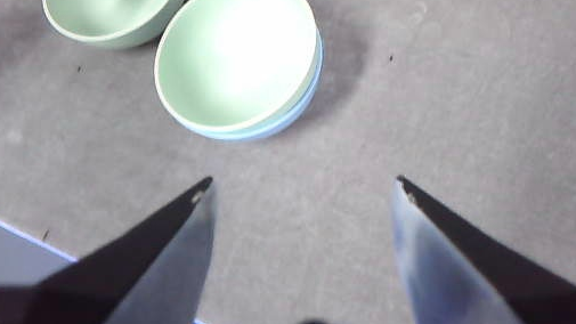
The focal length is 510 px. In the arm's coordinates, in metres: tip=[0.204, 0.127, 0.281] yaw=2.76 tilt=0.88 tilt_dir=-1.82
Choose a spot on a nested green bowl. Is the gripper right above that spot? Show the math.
Nested green bowl: at (234, 53)
Spot straight below the gripper: (360, 307)
Offset right in the image ~ -0.099 m
Offset up in the image ~ 0.205 m
Image right, in the arm's axes = (cos(yaw), sin(yaw)) = (cos(2.76), sin(2.76)) = (-0.928, 0.372)
Image up, in the arm's axes = (-sin(yaw), cos(yaw)) = (-0.372, -0.928)
Move = offset right * image right + offset up * image up = -0.099 * (-0.928, 0.372) + 0.205 * (-0.372, -0.928) = (0.016, -0.227) m
Goal = tip + move = (0.204, 0.127) + (0.016, -0.227) = (0.220, -0.100) m
Distance to move = sqrt(0.016**2 + (-0.227)**2) = 0.228 m
Lined up (within 0.02 m)? 0.228 >= 0.02, so no
